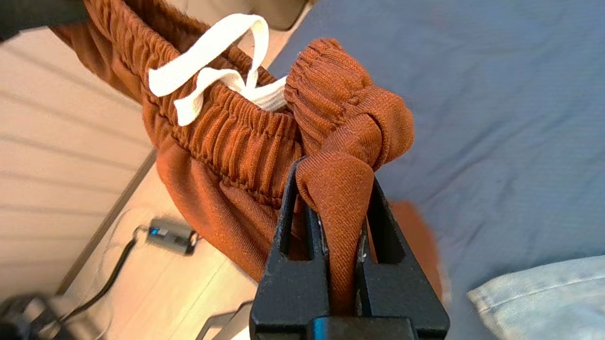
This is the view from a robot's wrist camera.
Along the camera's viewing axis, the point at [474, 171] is 420 millimetres out.
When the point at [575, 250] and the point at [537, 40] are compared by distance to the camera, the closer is the point at [575, 250].
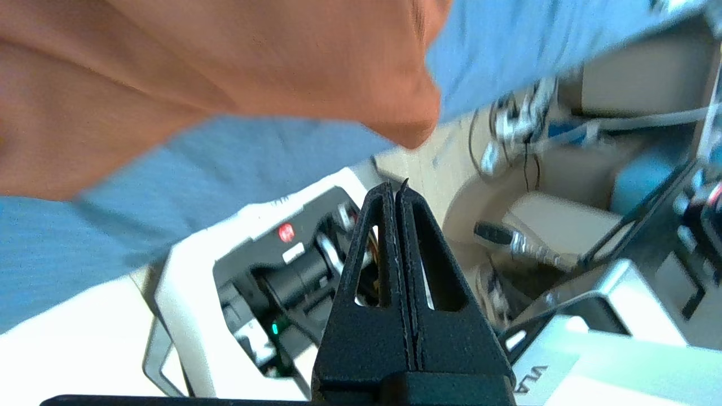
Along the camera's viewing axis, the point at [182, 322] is 527 millimetres out.
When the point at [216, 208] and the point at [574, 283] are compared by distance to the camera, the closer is the point at [216, 208].
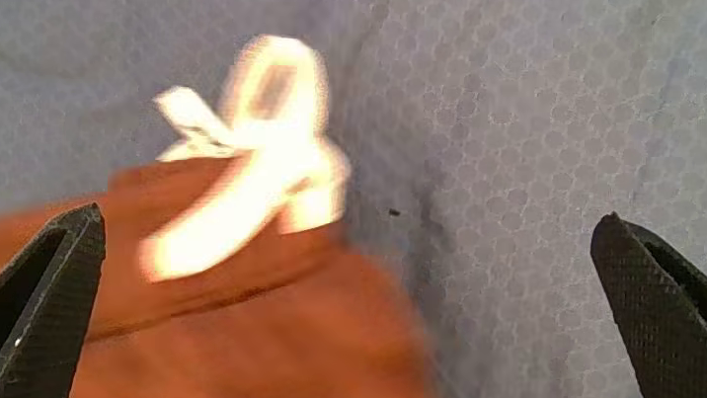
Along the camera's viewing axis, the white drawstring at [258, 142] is 241 millimetres out.
